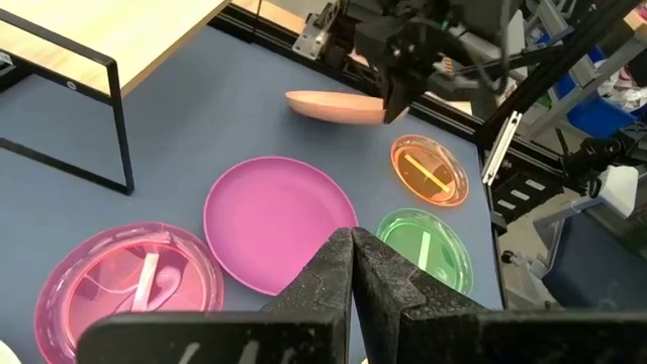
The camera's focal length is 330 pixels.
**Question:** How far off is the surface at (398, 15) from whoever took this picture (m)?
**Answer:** 0.369m

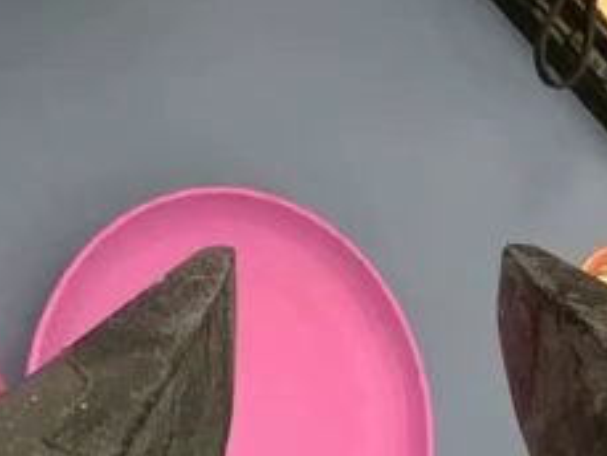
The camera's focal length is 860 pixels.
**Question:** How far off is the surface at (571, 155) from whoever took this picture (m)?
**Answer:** 0.590m

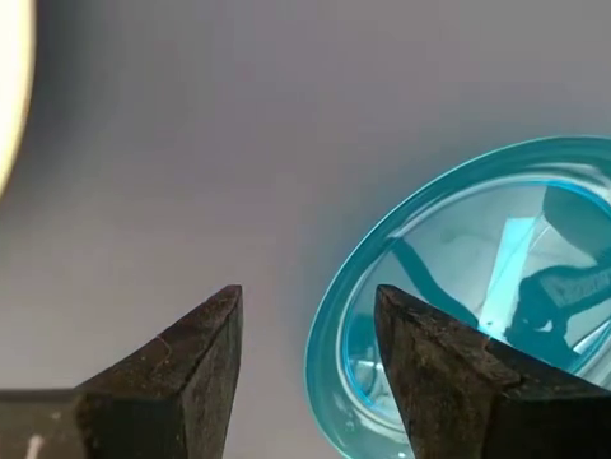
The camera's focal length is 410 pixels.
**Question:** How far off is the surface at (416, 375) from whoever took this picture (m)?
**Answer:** 0.085m

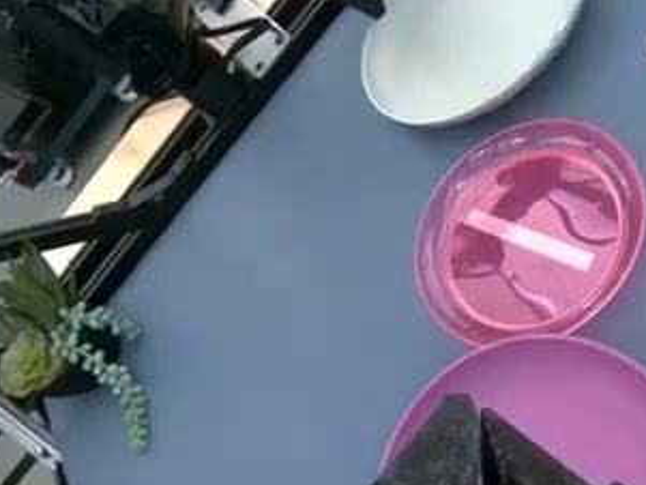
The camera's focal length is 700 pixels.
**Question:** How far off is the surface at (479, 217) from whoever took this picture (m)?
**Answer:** 0.467m

